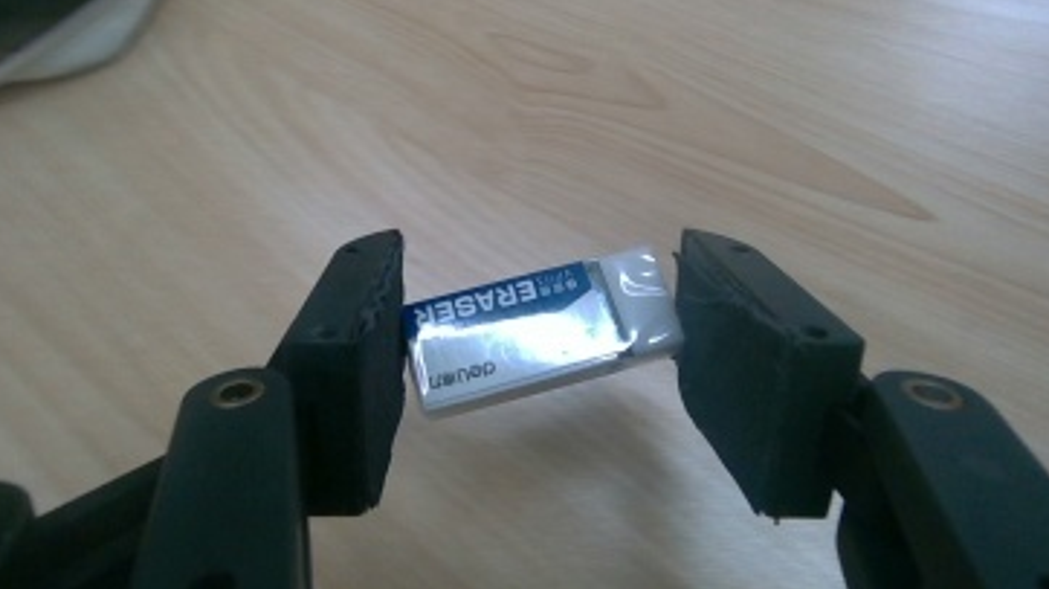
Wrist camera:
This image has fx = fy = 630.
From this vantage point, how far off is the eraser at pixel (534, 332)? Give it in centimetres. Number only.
9
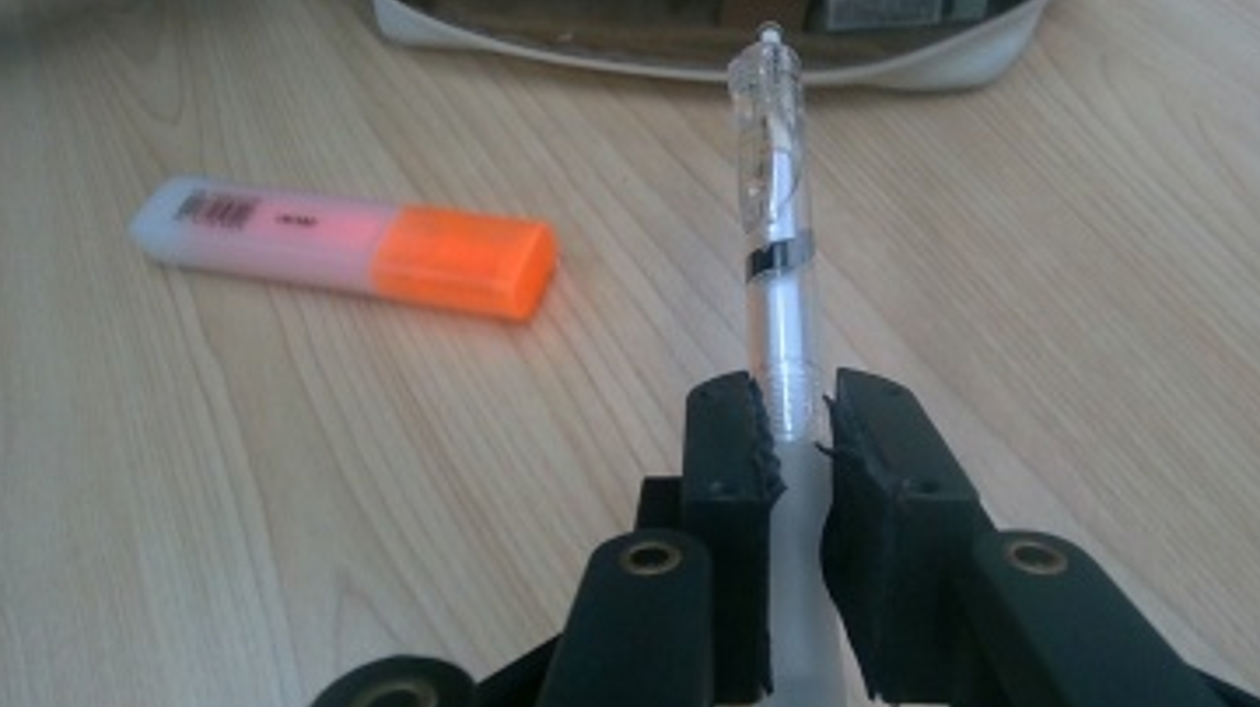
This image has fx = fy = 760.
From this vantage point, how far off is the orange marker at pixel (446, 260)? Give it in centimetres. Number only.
18
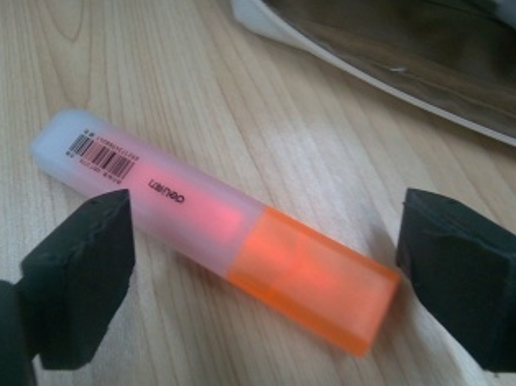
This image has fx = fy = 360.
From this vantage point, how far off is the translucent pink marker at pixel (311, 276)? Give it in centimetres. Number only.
9
